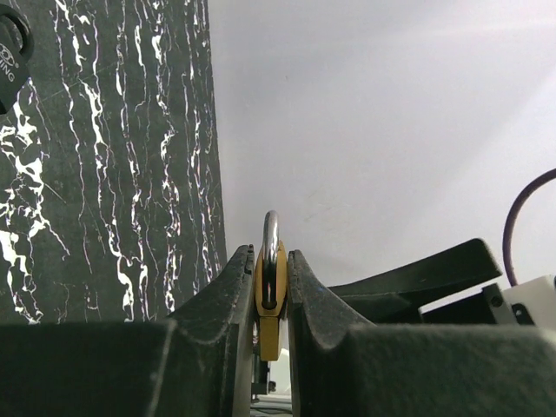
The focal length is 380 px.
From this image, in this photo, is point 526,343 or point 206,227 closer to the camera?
point 526,343

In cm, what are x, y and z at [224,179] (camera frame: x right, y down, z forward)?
(-11.7, -6.3, 82.7)

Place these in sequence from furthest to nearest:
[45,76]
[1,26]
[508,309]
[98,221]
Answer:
[98,221]
[45,76]
[1,26]
[508,309]

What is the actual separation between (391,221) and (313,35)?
0.413 meters

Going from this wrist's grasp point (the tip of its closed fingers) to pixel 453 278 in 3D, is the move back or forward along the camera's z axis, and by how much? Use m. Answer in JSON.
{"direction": "forward", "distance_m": 0.051}

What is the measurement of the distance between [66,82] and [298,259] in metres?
0.352

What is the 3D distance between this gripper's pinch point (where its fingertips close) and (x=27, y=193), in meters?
0.273

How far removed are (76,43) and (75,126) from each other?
8.7cm

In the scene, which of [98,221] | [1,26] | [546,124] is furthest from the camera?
[546,124]

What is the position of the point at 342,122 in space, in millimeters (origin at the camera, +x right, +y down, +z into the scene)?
(132, -176, 769)

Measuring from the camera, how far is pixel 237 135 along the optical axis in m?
0.815

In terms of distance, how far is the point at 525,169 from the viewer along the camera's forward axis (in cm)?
69.7

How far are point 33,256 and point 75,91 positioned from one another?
17.1 cm

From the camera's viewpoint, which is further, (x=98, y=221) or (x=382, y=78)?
(x=382, y=78)

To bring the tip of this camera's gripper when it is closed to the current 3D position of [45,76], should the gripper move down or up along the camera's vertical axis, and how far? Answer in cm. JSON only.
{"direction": "up", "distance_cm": 14.1}

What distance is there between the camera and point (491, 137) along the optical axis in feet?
2.308

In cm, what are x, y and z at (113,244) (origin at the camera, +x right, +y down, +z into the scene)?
(-19.1, 4.2, 43.4)

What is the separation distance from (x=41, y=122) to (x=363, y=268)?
64.7 cm

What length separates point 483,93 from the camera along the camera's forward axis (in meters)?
0.697

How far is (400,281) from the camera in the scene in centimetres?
20.5

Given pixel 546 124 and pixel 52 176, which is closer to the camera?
pixel 52 176

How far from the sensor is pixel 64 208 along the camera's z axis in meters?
0.360

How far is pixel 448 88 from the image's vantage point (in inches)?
28.04

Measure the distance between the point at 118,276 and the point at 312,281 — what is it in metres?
0.394

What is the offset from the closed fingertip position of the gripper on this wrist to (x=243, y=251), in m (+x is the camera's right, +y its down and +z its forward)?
(-0.010, -0.003, -0.009)

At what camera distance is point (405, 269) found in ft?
0.688

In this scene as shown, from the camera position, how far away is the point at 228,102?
81.1cm
